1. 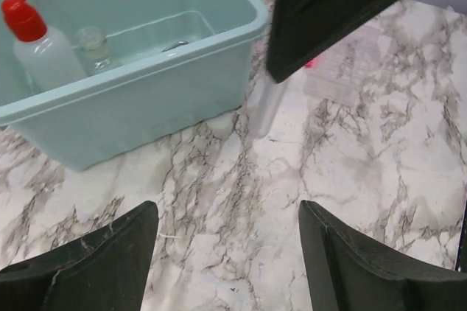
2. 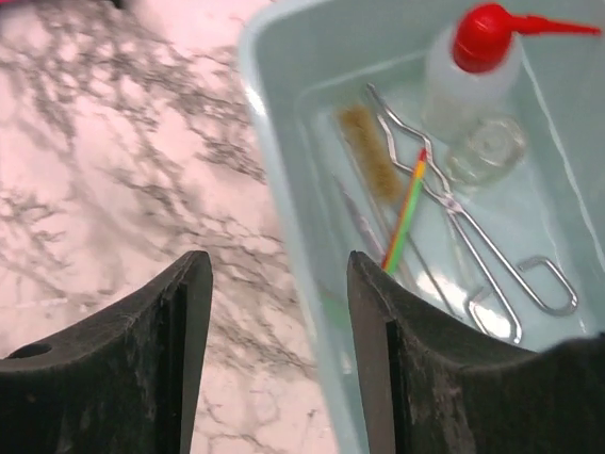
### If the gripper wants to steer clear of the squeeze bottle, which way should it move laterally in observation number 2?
left

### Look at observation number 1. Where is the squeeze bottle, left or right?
left

